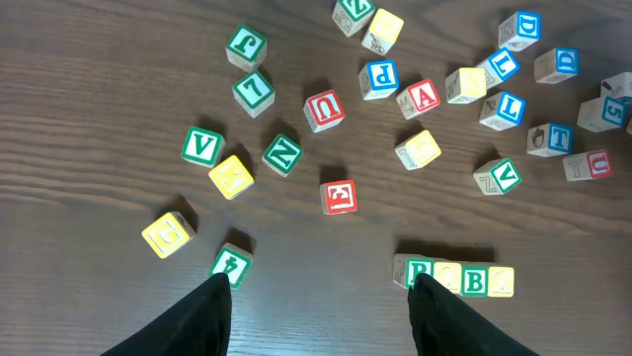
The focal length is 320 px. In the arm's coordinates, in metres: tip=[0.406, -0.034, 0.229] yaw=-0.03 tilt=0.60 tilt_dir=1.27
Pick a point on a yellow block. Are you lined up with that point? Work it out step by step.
Yellow block: pixel (231, 177)
Where the gripper would land if it went straight down: (275, 237)
Error right in the picture ≈ -0.043 m
Error up in the picture ≈ 0.057 m
Picture right, in the arm's axes = (cos(yaw), sin(yaw)) = (cos(-0.03), sin(-0.03)) = (1.000, -0.030)
Picture up, in the arm's axes = (-sin(yaw), cos(yaw)) = (0.030, 1.000)
Move = error right * picture right + error up * picture up = -0.043 * (1.000, -0.030) + 0.057 * (0.030, 1.000) = (-0.041, 0.058) m
New position = tip + move = (0.406, -0.034) + (-0.041, 0.058) = (0.365, 0.024) m
Length of the move = sqrt((-0.041)^2 + 0.058^2) = 0.071 m
Lined up (within 0.02 m)? 0.071 >= 0.02, so no
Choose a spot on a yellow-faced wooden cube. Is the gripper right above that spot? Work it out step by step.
Yellow-faced wooden cube: pixel (170, 232)
Where the gripper would land if it went straight down: (275, 237)
Error right in the picture ≈ -0.093 m
Error up in the picture ≈ 0.006 m
Picture right, in the arm's axes = (cos(yaw), sin(yaw)) = (cos(-0.03), sin(-0.03)) = (1.000, -0.030)
Picture up, in the arm's axes = (-sin(yaw), cos(yaw)) = (0.030, 1.000)
Move = error right * picture right + error up * picture up = -0.093 * (1.000, -0.030) + 0.006 * (0.030, 1.000) = (-0.093, 0.009) m
New position = tip + move = (0.406, -0.034) + (-0.093, 0.009) = (0.313, -0.025) m
Length of the move = sqrt((-0.093)^2 + 0.009^2) = 0.093 m
Lined up (within 0.02 m)? 0.093 >= 0.02, so no
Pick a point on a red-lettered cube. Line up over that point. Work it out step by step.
Red-lettered cube: pixel (323, 109)
Where the gripper would land if it went straight down: (275, 237)
Error right in the picture ≈ 0.041 m
Error up in the picture ≈ 0.126 m
Picture right, in the arm's axes = (cos(yaw), sin(yaw)) = (cos(-0.03), sin(-0.03)) = (1.000, -0.030)
Picture up, in the arm's axes = (-sin(yaw), cos(yaw)) = (0.030, 1.000)
Move = error right * picture right + error up * picture up = 0.041 * (1.000, -0.030) + 0.126 * (0.030, 1.000) = (0.045, 0.125) m
New position = tip + move = (0.406, -0.034) + (0.045, 0.125) = (0.451, 0.091) m
Length of the move = sqrt(0.045^2 + 0.125^2) = 0.133 m
Lined up before the move (within 0.02 m)? 0.133 >= 0.02, so no
